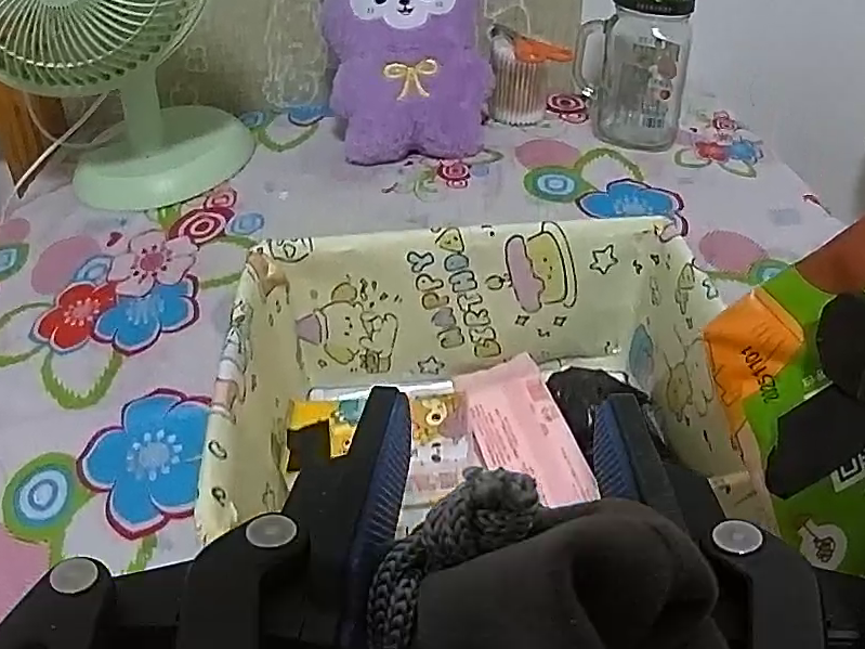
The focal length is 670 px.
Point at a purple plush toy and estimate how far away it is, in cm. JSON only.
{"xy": [400, 42], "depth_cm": 52.3}
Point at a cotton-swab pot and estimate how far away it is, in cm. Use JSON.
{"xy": [519, 86], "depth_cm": 60.0}
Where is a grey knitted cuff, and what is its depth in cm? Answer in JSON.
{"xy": [490, 507], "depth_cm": 7.7}
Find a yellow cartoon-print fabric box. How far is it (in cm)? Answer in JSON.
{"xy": [448, 275], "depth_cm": 29.9}
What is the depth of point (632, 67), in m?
0.550
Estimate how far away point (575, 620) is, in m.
0.060
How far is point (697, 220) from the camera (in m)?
0.492
